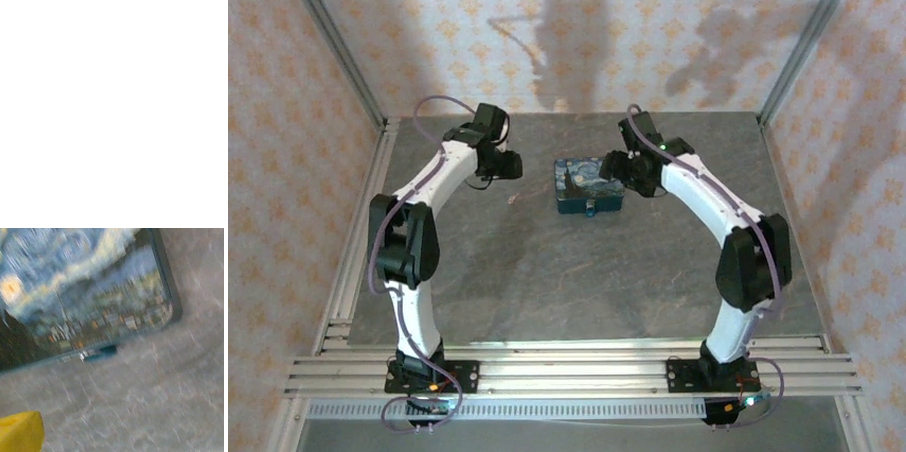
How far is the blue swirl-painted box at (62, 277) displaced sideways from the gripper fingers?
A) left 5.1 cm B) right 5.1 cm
A
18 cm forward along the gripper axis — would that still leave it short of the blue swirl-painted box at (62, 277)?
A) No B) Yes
A
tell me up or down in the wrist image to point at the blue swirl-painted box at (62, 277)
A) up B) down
A
